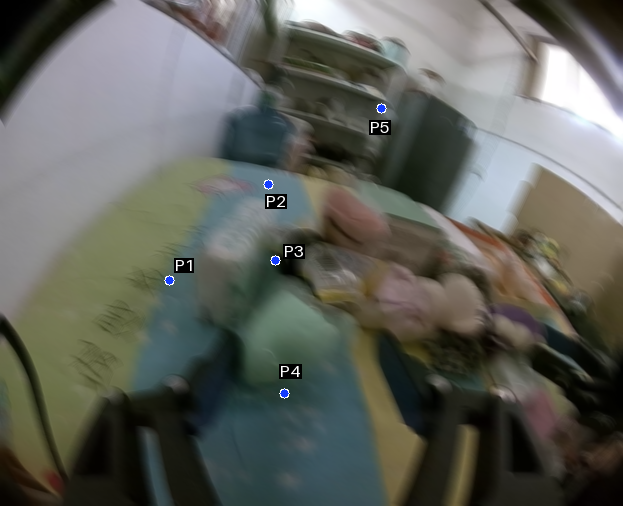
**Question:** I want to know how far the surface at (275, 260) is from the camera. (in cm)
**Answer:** Approximately 19.5 cm.

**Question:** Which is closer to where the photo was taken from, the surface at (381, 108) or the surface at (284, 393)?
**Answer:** The surface at (284, 393).

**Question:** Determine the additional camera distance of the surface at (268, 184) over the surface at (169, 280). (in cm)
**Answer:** Approximately 19.8 cm.

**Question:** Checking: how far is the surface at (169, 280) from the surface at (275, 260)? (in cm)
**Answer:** Approximately 8.6 cm.

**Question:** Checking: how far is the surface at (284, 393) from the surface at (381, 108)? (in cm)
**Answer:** Approximately 221.9 cm.

